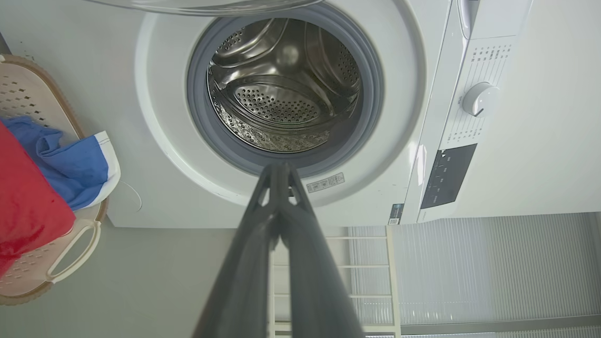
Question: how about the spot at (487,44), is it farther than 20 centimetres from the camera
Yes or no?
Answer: yes

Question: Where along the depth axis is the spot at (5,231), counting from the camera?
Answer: 31.8 centimetres

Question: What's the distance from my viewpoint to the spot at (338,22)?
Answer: 37.6 centimetres

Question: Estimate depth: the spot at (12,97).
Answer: 34.3 centimetres

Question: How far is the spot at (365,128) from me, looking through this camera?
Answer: 47.8 centimetres

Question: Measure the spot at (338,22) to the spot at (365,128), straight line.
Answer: 18.8 centimetres

